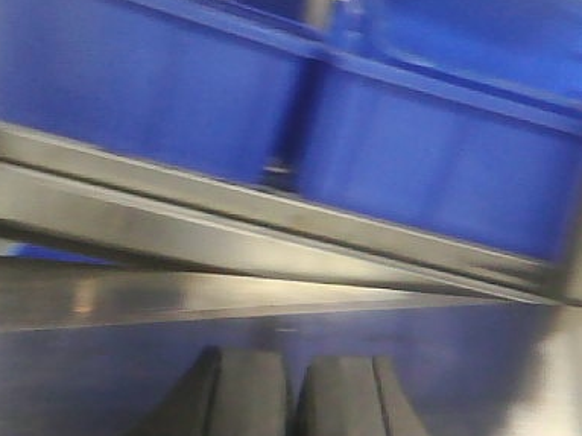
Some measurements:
The spot at (x=32, y=382) nearer to the lens than the spot at (x=570, y=34)?
[A] No
[B] Yes
-> [B] Yes
Is the spot at (x=66, y=119) nearer the camera than the spot at (x=75, y=227), or is it the reverse?
[A] the spot at (x=66, y=119)
[B] the spot at (x=75, y=227)
-> [B] the spot at (x=75, y=227)
Not the pixel distance, the real one: how far is the spot at (x=75, y=227) from the spot at (x=66, y=119)?
[A] 177mm
[B] 324mm
[C] 590mm
-> [A] 177mm
